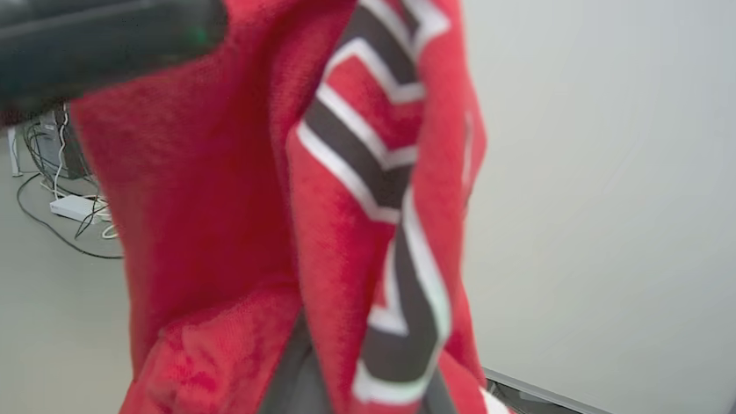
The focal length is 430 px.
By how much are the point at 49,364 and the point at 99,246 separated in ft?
1.596

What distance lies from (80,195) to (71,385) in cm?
98.4

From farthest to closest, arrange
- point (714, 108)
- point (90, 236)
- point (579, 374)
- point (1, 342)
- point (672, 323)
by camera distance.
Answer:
point (90, 236)
point (1, 342)
point (579, 374)
point (672, 323)
point (714, 108)

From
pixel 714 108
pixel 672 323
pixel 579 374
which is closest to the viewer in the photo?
pixel 714 108

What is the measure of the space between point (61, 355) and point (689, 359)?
109.8cm

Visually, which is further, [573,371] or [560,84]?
[573,371]

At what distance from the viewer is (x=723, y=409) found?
1.957 feet

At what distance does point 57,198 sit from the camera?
1494 millimetres

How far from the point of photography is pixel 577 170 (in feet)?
1.946

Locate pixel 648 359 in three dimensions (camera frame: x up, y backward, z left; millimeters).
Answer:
(-225, -625, -414)

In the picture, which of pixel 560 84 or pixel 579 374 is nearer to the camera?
pixel 560 84

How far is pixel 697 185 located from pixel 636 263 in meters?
0.126

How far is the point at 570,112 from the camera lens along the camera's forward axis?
576 mm

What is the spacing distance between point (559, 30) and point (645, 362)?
49.2cm

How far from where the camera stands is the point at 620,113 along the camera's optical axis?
21.64 inches

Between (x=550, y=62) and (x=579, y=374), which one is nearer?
(x=550, y=62)

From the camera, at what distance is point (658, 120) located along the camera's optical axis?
0.533 metres

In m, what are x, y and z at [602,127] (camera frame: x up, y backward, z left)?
(0.102, -0.564, -0.303)

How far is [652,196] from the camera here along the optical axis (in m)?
0.561

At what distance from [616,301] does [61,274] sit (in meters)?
1.247

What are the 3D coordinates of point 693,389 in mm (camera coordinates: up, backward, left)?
(-267, -609, -475)

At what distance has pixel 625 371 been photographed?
2.120 feet

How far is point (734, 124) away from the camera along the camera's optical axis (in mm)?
498
